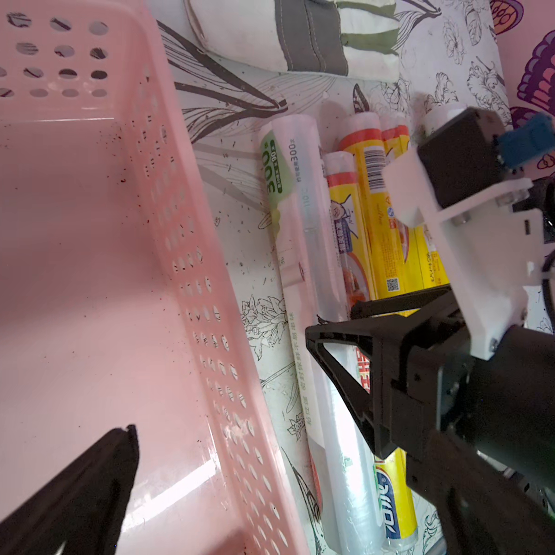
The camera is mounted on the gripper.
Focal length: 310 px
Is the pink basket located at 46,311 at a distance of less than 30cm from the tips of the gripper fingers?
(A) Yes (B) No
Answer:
(A) Yes
